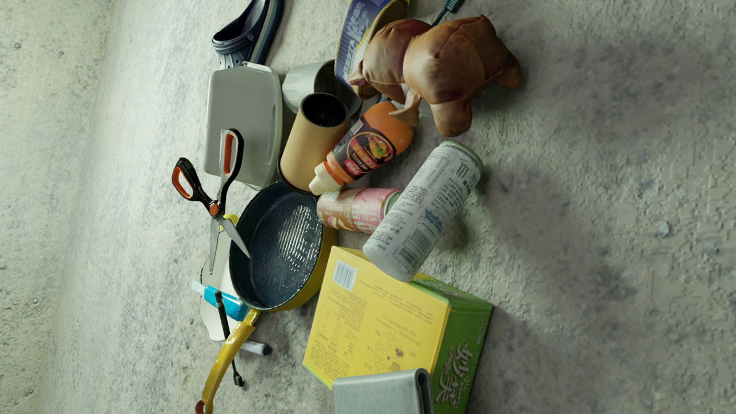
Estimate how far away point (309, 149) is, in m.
0.67
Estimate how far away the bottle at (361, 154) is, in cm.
66.1
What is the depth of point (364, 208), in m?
0.64
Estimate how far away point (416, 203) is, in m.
0.51
